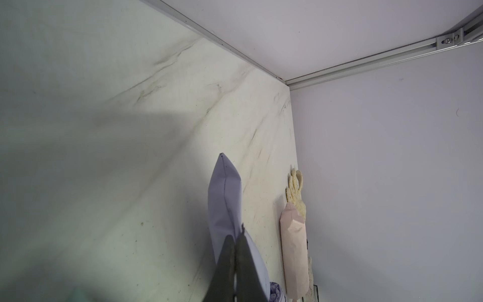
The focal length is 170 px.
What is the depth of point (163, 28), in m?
0.149
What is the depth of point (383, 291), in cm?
55.2
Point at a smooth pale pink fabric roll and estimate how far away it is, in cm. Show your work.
Position in the image: (292, 224)
Edges: (282, 251), (307, 249)
Size in pixels = sqrt((307 - 282)^2 + (251 - 249)^2) = 25 px
Real size ≈ 5.2 cm
Distance from the camera = focal length * real size / size in pixels = 170 * 5.2 / 25 = 35.4 cm
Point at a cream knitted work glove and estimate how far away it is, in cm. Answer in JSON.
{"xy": [292, 191], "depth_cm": 44.9}
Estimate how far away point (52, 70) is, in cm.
8.8
